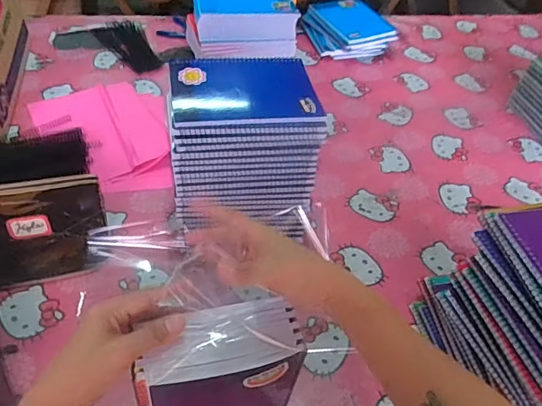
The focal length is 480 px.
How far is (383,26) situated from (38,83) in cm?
86.9

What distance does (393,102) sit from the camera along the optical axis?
113.4 cm

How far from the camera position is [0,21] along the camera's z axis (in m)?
0.94

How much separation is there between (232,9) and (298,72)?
437 millimetres

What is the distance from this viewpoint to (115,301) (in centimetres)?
43.4

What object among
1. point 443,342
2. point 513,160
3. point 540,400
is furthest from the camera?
point 513,160

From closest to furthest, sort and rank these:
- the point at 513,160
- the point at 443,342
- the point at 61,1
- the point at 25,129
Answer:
the point at 443,342 < the point at 25,129 < the point at 513,160 < the point at 61,1

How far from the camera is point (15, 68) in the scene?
104.1 centimetres

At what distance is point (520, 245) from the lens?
0.52m

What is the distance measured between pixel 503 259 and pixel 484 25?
1.22 metres

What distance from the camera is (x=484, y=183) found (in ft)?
3.16

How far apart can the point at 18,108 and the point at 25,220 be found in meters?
0.39

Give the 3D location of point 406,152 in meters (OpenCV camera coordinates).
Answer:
(0.282, -0.106, 1.002)

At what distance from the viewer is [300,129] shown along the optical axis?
2.101 feet

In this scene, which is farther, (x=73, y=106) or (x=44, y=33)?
(x=44, y=33)

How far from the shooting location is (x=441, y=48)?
4.434ft

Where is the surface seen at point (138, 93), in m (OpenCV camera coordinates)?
(-0.291, -0.241, 1.046)

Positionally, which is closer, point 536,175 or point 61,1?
point 536,175

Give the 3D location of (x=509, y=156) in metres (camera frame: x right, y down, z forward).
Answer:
(0.514, -0.100, 1.042)

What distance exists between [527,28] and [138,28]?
118.6cm

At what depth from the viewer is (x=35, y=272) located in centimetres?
71.3

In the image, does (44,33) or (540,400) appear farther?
(44,33)

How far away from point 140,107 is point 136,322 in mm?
647
